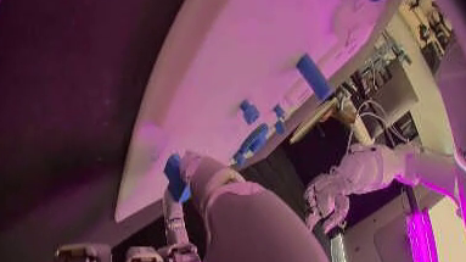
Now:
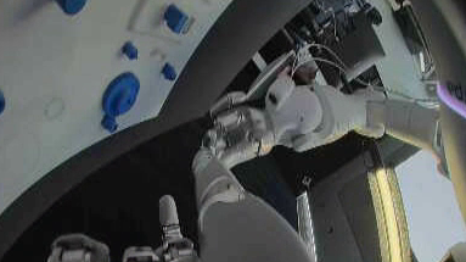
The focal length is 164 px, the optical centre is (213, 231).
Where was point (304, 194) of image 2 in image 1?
[339, 236]
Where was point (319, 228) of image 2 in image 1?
out of view
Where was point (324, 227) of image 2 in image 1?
out of view
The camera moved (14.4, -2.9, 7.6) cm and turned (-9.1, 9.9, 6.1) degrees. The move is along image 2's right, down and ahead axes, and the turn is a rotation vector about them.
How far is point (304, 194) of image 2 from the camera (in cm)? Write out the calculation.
In image 1: (339, 236)
Lens distortion: too large to triangulate
Depth ≈ 274.4 cm
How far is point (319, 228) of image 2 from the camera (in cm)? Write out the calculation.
In image 1: out of view, so can't triangulate
Depth ≈ 203.4 cm
